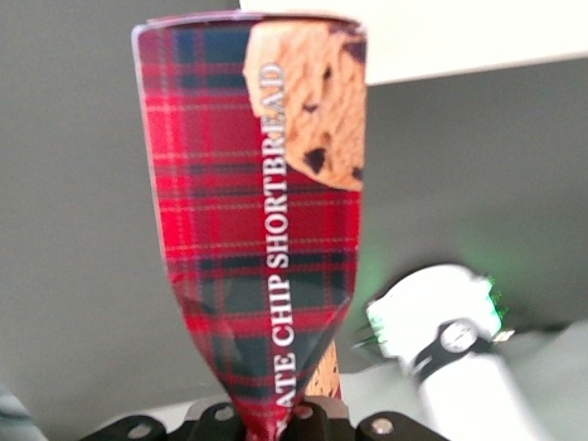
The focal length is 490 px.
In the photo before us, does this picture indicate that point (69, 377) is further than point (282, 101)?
Yes

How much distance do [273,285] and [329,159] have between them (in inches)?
1.08

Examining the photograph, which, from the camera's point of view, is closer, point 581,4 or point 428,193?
point 581,4

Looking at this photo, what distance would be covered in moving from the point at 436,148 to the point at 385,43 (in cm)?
15.1

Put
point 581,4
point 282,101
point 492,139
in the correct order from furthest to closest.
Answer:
point 492,139
point 581,4
point 282,101

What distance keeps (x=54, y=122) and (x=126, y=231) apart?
0.505ft

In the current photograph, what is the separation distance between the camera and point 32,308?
642 mm

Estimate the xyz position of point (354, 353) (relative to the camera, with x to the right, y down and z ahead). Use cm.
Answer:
(10.2, 22.2, 82.1)

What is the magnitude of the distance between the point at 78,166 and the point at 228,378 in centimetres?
47.0

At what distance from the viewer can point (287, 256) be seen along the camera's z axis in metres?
0.097

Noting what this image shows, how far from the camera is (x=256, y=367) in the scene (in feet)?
0.333

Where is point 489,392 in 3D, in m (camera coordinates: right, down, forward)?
(0.232, 0.204, 0.577)

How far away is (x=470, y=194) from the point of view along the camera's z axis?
2.058 feet

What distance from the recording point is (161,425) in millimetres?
114

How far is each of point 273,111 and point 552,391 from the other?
72.4 centimetres

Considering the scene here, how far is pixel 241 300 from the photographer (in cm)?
9.8

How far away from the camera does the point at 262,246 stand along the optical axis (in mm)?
96

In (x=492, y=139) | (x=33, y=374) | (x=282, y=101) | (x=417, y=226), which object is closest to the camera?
(x=282, y=101)

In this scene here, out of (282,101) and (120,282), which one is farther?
(120,282)

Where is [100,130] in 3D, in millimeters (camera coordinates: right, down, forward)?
(-194, -90, 490)

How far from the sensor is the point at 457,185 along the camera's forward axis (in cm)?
61.5

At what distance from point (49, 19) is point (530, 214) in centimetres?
61.4

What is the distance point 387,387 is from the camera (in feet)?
2.738
